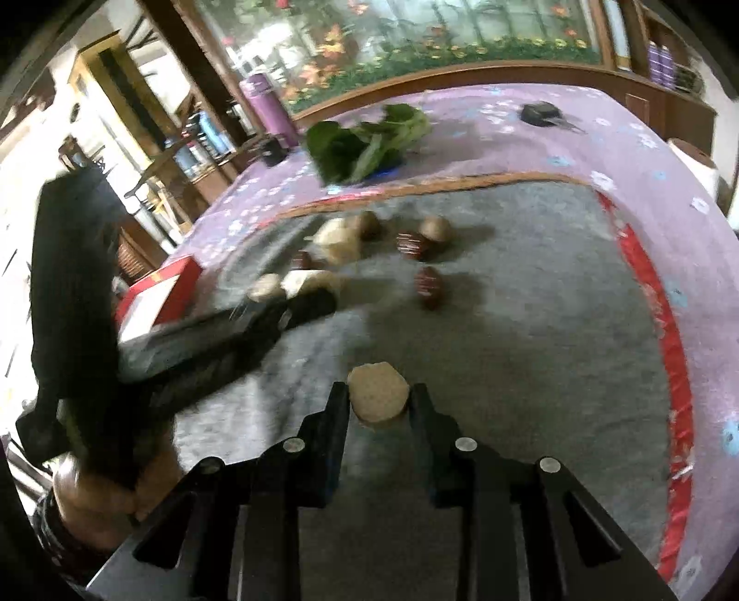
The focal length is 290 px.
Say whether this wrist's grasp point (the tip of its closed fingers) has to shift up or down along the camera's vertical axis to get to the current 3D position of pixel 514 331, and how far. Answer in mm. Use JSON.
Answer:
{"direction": "up", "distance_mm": 29}

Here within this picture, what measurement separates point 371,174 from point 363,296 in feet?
0.576

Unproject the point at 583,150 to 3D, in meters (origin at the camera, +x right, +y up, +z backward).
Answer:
(0.223, 0.180, -0.206)

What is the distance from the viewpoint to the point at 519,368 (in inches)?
4.92

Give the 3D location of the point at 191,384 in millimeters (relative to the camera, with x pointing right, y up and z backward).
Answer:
(-53, -19, -68)

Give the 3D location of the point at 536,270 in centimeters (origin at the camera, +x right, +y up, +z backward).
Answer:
(9.5, 2.8, -15.0)

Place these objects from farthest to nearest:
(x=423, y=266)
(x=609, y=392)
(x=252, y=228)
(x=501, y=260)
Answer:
1. (x=252, y=228)
2. (x=423, y=266)
3. (x=501, y=260)
4. (x=609, y=392)

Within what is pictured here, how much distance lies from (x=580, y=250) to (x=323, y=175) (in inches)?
10.85

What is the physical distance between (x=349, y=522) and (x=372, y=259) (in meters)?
0.172

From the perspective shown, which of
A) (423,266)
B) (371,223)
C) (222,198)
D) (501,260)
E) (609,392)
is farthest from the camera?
(222,198)

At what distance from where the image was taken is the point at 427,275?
16.4 centimetres

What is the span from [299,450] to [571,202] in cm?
22.1

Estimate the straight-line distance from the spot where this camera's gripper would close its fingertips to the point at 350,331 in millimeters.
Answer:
58

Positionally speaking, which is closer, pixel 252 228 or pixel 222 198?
pixel 252 228

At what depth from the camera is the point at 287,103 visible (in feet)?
3.722

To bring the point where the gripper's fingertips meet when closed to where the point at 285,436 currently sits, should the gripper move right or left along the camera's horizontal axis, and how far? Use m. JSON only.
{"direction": "left", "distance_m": 0.054}

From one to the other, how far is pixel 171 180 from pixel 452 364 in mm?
1319

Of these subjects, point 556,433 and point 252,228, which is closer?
point 556,433

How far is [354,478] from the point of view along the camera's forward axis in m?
0.123

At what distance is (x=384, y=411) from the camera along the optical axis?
0.109m

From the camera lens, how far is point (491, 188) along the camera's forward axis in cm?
19.9

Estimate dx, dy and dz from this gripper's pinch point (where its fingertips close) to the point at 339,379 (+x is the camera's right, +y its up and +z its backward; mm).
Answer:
(-23, 1, -30)

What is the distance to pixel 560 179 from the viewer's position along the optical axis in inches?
6.65

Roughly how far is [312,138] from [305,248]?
150 mm

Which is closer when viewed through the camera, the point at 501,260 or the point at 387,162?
the point at 501,260

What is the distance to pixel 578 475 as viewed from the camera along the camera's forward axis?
0.084m

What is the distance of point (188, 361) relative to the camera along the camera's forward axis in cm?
6.8
